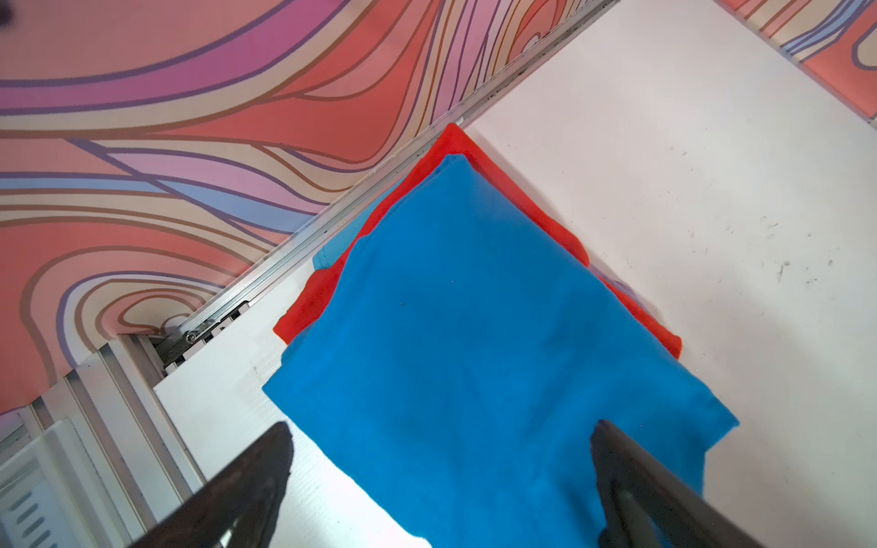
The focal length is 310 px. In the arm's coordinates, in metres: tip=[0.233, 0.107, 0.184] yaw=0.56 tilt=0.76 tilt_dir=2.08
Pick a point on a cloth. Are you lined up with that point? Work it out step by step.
Cloth: pixel (467, 356)
Going straight down, the gripper lands at: (427, 396)
Gap right in the picture ≈ 0.023 m
Gap up in the picture ≈ 0.028 m
Picture right, in the arm's axes = (cos(yaw), sin(yaw)) = (cos(0.56), sin(0.56)) = (0.847, 0.531)
Picture up, in the arm's axes = (-sin(yaw), cos(yaw)) = (-0.531, 0.847)
Move = gap right * picture right + gap up * picture up = 0.023 * (0.847, 0.531) + 0.028 * (-0.531, 0.847) = (0.005, 0.036) m
New position = tip + move = (0.233, 0.107) + (0.005, 0.036) = (0.238, 0.143) m
Length of the move = sqrt(0.005^2 + 0.036^2) = 0.036 m
Lined up (within 0.02 m)? 0.036 >= 0.02, so no
